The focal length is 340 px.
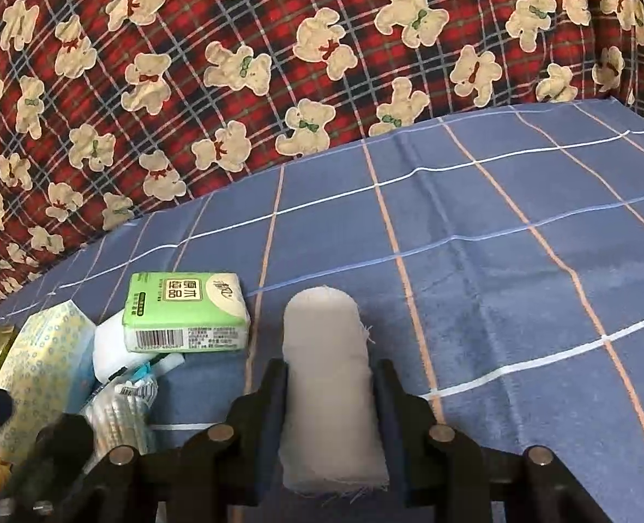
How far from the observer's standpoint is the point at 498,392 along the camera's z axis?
11.7 centimetres

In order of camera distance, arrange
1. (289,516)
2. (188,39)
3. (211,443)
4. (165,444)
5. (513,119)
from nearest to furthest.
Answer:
(211,443), (289,516), (165,444), (188,39), (513,119)

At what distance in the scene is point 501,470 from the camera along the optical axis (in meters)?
0.061

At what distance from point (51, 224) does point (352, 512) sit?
526 millimetres

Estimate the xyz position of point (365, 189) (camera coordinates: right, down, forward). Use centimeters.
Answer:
(3.6, -5.9, 27.0)

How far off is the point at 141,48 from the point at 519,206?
374mm

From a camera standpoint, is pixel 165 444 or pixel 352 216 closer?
pixel 165 444

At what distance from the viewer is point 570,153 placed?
223mm

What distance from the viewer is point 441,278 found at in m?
0.174

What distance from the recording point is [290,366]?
114 mm

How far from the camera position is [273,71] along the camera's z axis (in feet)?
1.007

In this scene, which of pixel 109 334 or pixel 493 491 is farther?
pixel 109 334

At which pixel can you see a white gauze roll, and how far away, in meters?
(327, 387), 0.104 meters

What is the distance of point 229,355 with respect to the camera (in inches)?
7.17

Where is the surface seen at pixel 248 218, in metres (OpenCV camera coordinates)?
(-0.066, -0.039, 0.297)

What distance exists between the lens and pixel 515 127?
0.277 m

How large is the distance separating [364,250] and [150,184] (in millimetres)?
306

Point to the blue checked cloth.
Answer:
[542, 289]

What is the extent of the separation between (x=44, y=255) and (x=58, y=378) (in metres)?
0.392
